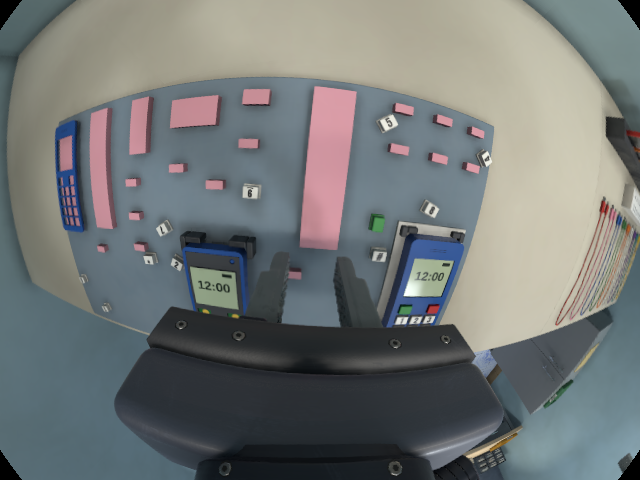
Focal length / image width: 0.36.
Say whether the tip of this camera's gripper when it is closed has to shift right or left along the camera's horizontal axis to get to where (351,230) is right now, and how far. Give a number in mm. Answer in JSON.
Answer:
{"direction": "right", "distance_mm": 33}

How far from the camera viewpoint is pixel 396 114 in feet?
0.529

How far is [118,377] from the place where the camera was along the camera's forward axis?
1.737 ft

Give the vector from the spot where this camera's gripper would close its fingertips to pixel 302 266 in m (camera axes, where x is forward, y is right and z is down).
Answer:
(0.046, -0.010, 0.005)

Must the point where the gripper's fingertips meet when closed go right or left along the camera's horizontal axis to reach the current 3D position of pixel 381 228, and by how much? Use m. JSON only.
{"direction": "right", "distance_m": 0.057}

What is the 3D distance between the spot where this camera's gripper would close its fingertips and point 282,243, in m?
0.049

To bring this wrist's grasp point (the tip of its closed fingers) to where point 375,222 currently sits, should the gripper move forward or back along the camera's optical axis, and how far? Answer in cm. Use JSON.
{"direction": "forward", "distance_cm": 2.3}

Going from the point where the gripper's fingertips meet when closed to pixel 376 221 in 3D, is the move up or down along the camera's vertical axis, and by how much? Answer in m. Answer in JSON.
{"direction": "up", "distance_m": 0.034}

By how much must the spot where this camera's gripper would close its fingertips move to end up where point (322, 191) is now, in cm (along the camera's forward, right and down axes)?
(1.4, 0.8, -5.7)

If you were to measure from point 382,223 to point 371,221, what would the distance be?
0.40 inches

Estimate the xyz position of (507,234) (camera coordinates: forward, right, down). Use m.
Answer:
(0.213, 0.225, -0.007)

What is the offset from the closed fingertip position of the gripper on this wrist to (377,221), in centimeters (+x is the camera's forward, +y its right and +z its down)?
(2.3, 5.3, -3.4)

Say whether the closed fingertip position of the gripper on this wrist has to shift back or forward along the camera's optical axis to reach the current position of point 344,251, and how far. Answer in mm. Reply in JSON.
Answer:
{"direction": "forward", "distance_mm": 42}

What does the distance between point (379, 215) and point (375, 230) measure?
0.014 m

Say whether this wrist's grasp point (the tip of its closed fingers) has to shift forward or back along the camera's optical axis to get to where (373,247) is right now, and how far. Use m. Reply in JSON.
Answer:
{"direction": "forward", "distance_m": 0.039}

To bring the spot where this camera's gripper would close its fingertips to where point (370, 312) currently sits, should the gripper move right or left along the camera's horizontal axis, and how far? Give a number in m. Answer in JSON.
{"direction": "right", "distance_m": 0.029}

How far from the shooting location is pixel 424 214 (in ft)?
0.635

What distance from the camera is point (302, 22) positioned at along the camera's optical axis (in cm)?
13.4

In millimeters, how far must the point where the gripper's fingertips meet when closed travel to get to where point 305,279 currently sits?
55
